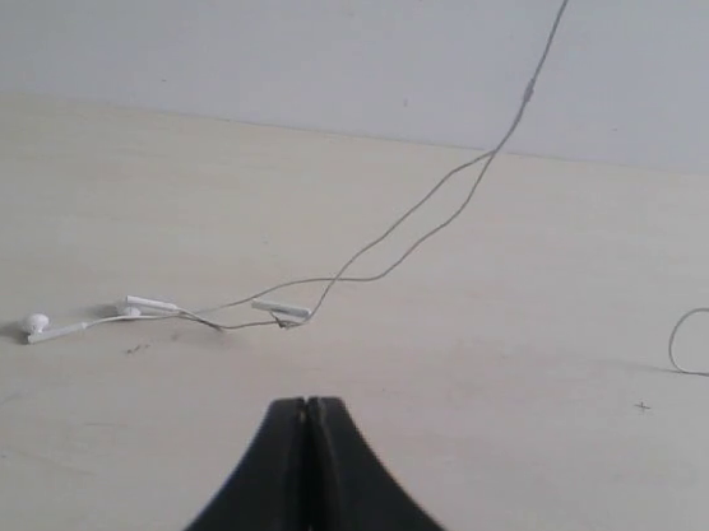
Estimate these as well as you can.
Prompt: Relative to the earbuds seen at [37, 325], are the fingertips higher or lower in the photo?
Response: In the photo, the fingertips appear lower than the earbuds seen at [37, 325].

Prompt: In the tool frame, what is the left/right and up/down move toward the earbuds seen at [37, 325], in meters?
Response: To center the earbuds seen at [37, 325] on the tool axis, the gripper moves 0.160 meters to the left and 0.090 meters down.

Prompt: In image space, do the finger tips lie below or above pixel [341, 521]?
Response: The finger tips appear above pixel [341, 521] in the 2D image.

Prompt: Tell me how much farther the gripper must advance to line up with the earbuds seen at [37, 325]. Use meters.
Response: 0.247 meters more.

